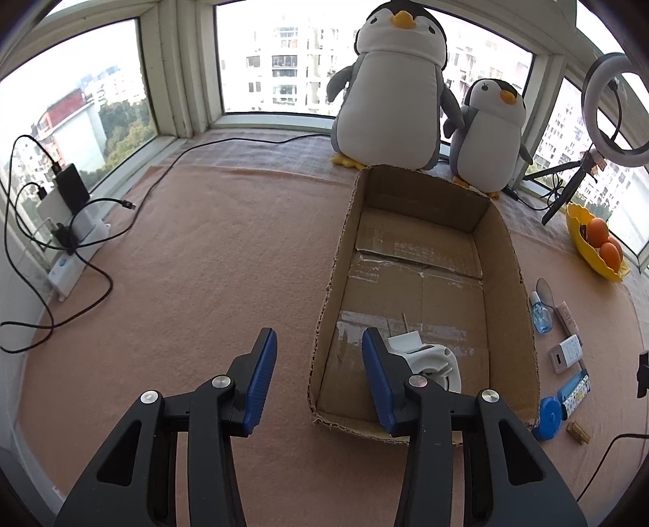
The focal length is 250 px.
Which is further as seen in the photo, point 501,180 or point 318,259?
point 501,180

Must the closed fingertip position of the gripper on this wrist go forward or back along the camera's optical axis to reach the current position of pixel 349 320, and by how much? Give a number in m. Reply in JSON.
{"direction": "forward", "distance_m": 0.080}

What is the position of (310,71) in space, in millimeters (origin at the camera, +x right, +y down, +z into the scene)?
(-20, -394, 378)

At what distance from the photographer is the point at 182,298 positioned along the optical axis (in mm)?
218

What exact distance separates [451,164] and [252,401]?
1.499ft

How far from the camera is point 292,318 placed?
0.21m

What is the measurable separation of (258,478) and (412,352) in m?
0.14

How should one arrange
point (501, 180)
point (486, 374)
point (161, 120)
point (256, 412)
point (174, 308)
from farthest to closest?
point (161, 120)
point (501, 180)
point (174, 308)
point (486, 374)
point (256, 412)

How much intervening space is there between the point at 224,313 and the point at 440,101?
1.350 feet

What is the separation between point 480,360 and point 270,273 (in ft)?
0.72

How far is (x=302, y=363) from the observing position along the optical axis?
19.0 centimetres

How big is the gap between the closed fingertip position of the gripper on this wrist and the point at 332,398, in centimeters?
7.3

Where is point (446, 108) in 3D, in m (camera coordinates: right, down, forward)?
(0.197, -0.254, 0.292)

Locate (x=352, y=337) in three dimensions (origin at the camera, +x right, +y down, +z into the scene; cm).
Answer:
(2.6, 5.6, 20.1)

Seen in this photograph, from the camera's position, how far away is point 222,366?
184 millimetres

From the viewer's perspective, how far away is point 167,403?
0.218 ft

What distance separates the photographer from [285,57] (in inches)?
14.07

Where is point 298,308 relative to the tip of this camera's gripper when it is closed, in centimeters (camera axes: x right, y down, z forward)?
(-1.9, -0.1, 8.9)

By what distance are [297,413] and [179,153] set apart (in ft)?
1.62

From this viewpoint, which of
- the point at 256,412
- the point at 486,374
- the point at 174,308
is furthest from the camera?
the point at 174,308

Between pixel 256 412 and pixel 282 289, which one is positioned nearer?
pixel 256 412

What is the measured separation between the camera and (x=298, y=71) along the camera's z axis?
0.38 m

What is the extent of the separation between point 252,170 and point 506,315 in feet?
1.24

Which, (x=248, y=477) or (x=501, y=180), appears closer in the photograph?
(x=248, y=477)

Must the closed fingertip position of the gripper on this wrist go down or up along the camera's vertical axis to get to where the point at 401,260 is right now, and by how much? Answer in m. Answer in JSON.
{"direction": "up", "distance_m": 0.045}

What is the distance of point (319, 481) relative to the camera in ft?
0.44

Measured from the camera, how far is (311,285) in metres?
0.24
